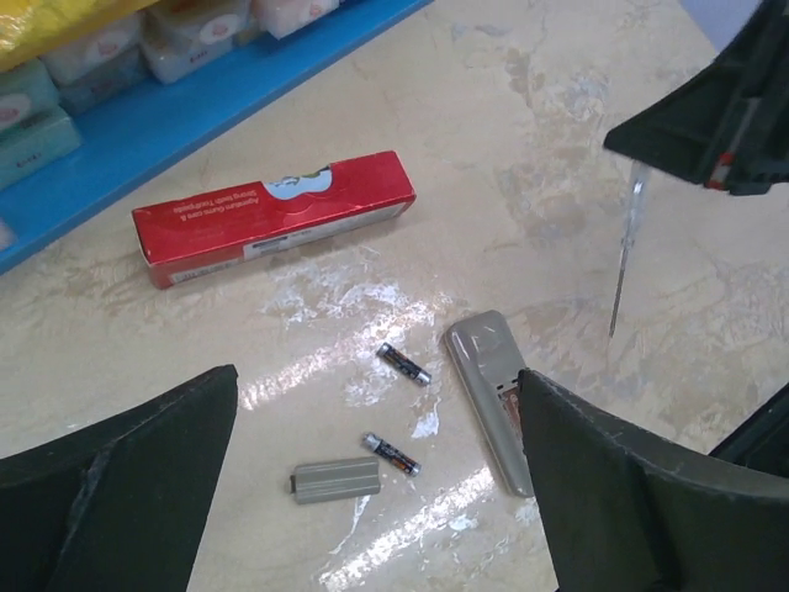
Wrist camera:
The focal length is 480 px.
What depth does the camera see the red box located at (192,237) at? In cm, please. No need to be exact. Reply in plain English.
The distance from the camera to the red box located at (192,237) is 29 cm.
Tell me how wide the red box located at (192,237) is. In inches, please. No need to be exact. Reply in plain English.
The physical width of the red box located at (192,237) comes out to 2 in.
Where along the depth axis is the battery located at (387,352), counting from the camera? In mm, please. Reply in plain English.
The battery located at (387,352) sits 345 mm from the camera.
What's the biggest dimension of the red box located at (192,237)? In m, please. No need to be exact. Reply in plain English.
The true length of the red box located at (192,237), not its pixel size, is 0.18 m.
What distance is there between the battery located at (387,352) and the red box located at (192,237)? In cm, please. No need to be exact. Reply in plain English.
Between the battery located at (387,352) and the red box located at (192,237), the distance is 15 cm.
